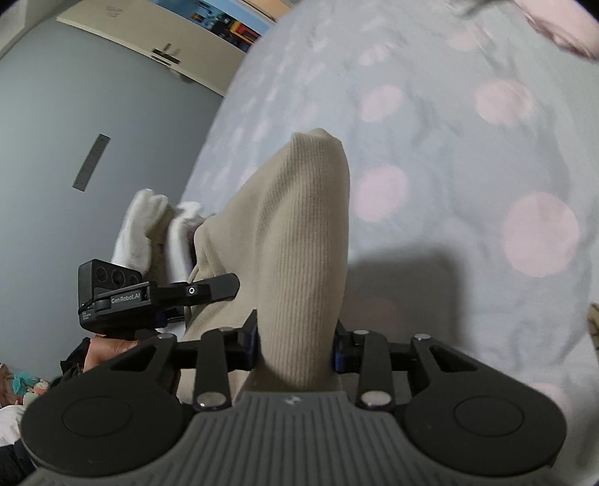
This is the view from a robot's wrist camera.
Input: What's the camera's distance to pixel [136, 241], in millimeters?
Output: 489 mm
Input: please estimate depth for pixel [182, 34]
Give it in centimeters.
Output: 172.8 cm
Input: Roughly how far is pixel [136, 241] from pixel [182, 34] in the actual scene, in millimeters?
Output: 2359 mm
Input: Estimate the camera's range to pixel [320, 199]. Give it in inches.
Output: 4.5 in
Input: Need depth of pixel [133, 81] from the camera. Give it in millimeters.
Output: 1541 mm
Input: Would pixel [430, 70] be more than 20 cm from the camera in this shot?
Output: yes
